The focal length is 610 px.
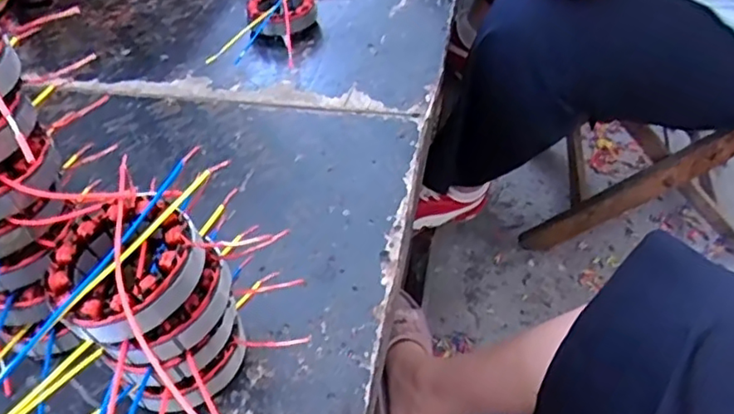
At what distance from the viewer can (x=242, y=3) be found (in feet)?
2.69

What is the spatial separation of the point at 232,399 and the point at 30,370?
155mm

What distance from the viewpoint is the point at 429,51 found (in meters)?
0.70

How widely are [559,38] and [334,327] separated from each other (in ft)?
1.54

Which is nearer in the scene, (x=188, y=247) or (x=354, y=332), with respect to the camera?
(x=188, y=247)

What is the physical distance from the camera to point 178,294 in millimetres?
348

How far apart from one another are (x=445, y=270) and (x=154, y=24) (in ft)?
2.15

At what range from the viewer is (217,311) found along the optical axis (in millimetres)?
373

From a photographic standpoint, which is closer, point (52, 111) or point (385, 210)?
point (385, 210)

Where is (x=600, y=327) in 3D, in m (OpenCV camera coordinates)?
(0.204, 0.106, 0.535)

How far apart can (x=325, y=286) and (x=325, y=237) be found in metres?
0.05

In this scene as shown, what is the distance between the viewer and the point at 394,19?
0.76 metres

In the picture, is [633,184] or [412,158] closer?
[412,158]

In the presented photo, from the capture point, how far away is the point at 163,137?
2.056 feet

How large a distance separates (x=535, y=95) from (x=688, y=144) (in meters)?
0.38

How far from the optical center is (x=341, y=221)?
52.7 centimetres

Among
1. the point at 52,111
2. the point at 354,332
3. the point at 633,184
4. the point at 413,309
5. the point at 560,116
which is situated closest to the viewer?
the point at 354,332

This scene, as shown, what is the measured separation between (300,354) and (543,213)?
35.11 inches

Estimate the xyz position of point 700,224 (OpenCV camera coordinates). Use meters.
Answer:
(0.637, 0.033, 1.171)

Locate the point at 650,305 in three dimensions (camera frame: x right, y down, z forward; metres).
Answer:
(0.227, 0.079, 0.489)

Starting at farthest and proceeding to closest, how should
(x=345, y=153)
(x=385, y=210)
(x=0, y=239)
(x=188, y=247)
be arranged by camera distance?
(x=345, y=153)
(x=385, y=210)
(x=0, y=239)
(x=188, y=247)

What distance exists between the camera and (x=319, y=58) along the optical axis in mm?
712

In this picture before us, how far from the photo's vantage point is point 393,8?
777 millimetres
